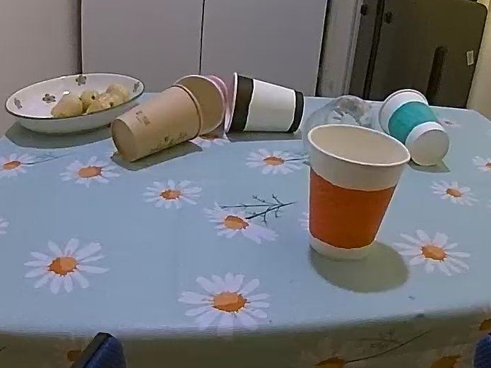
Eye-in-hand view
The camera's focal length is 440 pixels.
### Estimate the actual length of the orange-banded cup at column 357, row 166.
It measures roughly 0.107 meters.

### is the orange-banded cup at column 357, row 166 thinner than 0.05 meters across
True or false?
false

### From this vantage point, how far off is the orange-banded cup at column 357, row 166?
Its depth is about 0.296 meters.

### What distance separates the brown cup at column 168, row 118 from the camera?
Maybe 0.454 meters.

